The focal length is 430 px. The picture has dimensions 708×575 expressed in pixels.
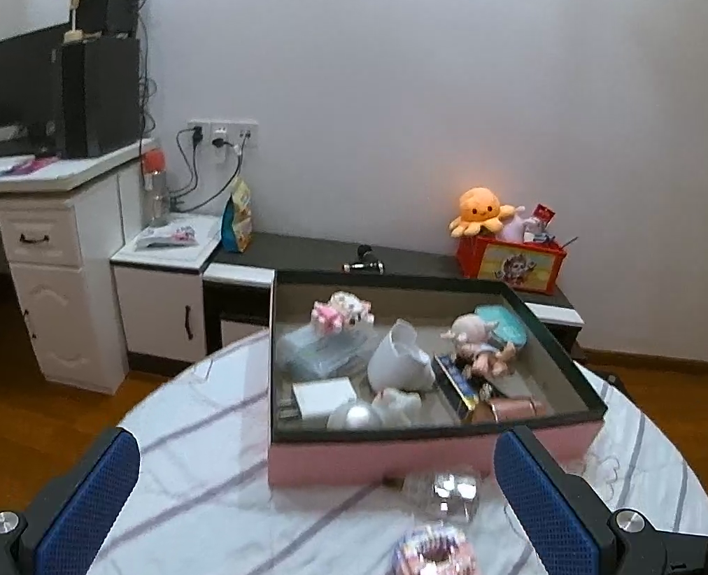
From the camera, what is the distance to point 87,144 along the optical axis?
1015 mm

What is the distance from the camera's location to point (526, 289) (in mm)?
1340

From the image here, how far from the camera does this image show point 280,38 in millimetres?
1195

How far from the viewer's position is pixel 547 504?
7.8cm

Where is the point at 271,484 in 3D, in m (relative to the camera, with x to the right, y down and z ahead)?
(-0.056, 0.139, 0.278)

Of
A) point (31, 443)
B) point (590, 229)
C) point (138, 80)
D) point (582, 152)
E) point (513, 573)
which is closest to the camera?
point (513, 573)

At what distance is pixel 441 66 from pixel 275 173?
0.658m

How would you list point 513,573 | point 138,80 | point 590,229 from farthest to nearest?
point 590,229
point 138,80
point 513,573

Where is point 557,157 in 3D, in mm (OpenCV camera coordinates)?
(720, -459, 1350)

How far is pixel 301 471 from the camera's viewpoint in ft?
0.901

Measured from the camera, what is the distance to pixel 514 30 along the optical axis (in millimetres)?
1160

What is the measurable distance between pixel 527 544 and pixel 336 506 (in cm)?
14.4

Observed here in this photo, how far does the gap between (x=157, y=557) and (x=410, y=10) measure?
143.6 centimetres

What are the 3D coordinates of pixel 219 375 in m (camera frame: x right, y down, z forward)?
(-0.122, 0.080, 0.373)

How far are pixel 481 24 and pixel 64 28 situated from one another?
53.30 inches

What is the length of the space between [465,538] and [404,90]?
4.282 feet

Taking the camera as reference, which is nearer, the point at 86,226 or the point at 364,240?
the point at 86,226

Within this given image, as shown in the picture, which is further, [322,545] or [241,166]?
[241,166]

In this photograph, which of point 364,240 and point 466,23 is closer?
point 466,23

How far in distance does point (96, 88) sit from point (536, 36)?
1372 mm

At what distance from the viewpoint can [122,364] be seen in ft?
4.181

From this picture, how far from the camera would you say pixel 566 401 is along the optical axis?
362mm

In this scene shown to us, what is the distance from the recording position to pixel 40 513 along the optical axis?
0.058 meters
